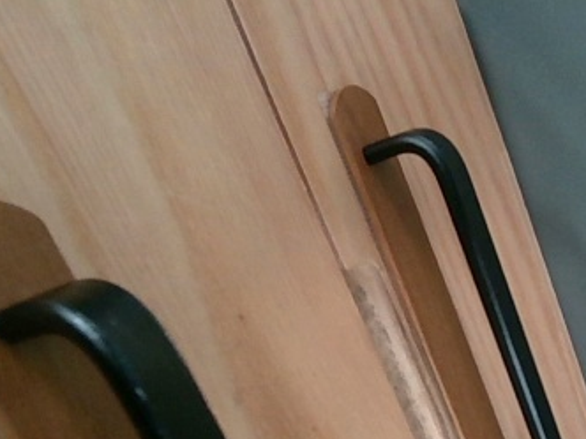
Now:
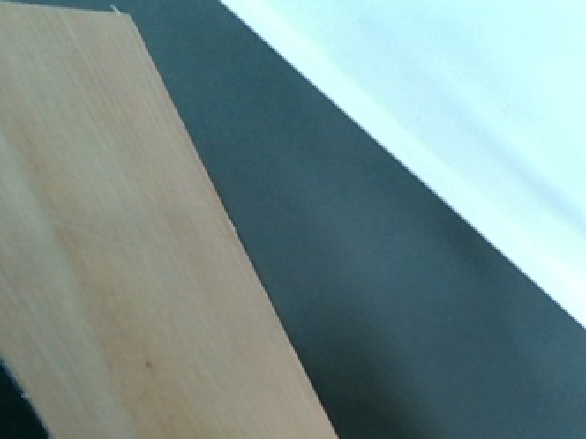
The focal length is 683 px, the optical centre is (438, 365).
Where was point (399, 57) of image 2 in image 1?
out of view
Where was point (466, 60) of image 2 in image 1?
out of view
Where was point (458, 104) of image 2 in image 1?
out of view
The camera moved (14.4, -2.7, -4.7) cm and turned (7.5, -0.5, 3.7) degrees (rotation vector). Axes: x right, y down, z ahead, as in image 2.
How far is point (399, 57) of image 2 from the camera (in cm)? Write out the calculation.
Match in image 1: out of view, so can't triangulate
Depth by eye ≈ 32.1 cm
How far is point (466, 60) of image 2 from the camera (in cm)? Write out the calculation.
Match in image 1: out of view, so can't triangulate
Depth by eye ≈ 30.9 cm
